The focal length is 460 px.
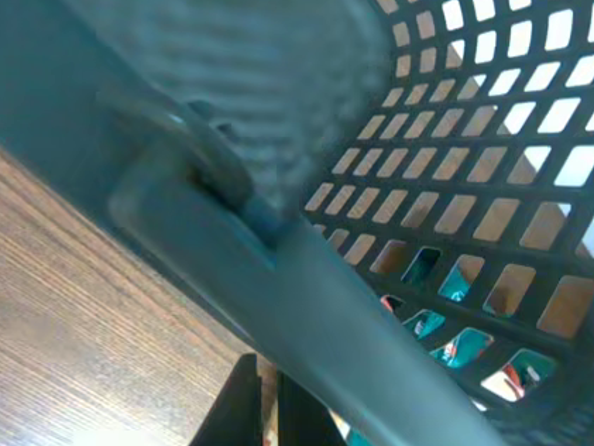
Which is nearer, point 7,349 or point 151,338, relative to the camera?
point 7,349

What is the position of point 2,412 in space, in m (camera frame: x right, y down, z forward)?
(-0.176, 0.113, 0.266)

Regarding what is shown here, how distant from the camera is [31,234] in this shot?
10.88 inches

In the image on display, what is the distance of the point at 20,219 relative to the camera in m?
0.273

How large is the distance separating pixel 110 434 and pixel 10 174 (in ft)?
0.594

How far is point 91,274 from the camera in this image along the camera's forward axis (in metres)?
0.296

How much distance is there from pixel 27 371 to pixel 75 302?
1.91 inches

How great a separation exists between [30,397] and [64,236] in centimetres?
10.0

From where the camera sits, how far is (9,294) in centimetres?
26.9

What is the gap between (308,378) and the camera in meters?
0.083

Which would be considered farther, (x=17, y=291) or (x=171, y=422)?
(x=171, y=422)

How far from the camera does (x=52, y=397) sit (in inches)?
11.09

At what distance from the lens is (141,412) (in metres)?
0.314

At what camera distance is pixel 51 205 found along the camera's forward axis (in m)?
0.283

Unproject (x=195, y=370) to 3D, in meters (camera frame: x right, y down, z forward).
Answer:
(-0.075, 0.109, 0.338)

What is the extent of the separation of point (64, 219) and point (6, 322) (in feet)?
0.230

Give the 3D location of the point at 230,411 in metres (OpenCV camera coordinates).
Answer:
(-0.010, 0.028, 0.069)

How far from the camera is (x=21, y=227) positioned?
0.273 metres

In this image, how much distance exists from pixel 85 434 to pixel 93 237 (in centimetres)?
12.7

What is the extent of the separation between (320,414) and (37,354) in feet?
0.886
